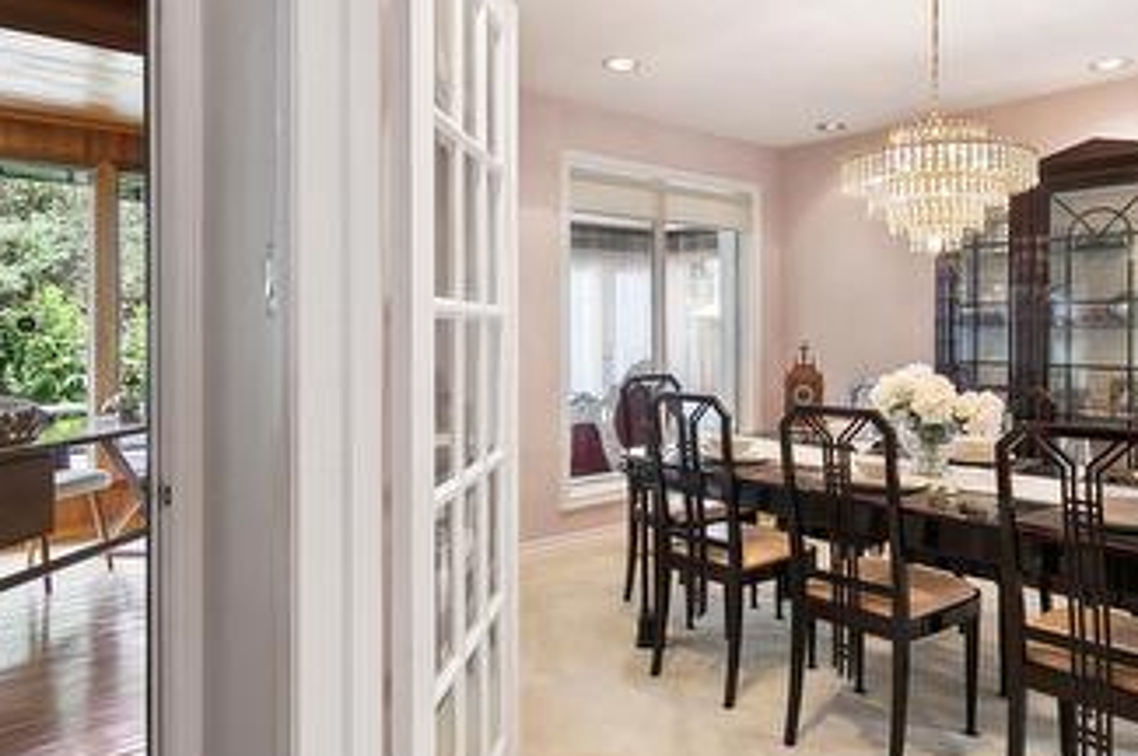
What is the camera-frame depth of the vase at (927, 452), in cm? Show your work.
Edge pixels: (931, 428), (931, 482)
Actual span parallel to the image plane ≈ 18.6 cm
Apparent span = 482 - 428 = 54 px
Focal length ≈ 800 px
Distance from the camera = focal length * actual span / apparent span = 800 * 18.6 / 54 = 275.6 cm
